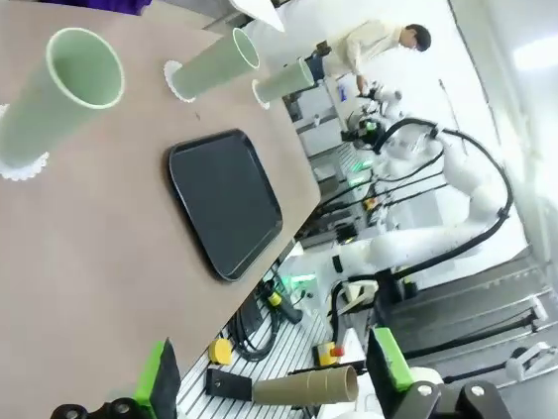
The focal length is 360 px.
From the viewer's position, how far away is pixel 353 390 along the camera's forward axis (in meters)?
0.72

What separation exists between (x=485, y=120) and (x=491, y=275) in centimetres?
187.6

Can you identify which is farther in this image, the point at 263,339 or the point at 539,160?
the point at 539,160

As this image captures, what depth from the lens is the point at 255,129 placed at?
103.1 centimetres

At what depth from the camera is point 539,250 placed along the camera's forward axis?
3604 mm

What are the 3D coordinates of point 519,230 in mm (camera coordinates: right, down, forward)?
(2798, 219, 3527)

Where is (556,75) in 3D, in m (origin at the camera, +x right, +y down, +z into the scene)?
(2.376, -1.168, 2.270)

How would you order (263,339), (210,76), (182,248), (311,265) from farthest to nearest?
(311,265) → (263,339) → (210,76) → (182,248)

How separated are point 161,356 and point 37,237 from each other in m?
0.31

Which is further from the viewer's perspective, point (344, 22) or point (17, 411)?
point (344, 22)

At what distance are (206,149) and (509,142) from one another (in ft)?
12.86

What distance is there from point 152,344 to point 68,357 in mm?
132

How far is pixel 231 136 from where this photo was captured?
850 mm

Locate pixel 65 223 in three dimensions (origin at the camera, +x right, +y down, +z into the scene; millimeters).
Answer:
(-249, 15, 370)

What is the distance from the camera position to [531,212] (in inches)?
141.97

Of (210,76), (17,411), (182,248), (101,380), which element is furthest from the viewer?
(210,76)

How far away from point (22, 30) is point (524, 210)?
4725 mm

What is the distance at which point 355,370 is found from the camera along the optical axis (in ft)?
2.49

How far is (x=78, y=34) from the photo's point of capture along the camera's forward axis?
0.858 feet

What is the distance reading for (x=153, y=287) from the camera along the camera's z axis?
46.9cm

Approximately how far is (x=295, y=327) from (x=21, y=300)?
36.86 inches

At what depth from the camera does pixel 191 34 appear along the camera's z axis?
0.84 m

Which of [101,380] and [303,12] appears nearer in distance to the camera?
[101,380]
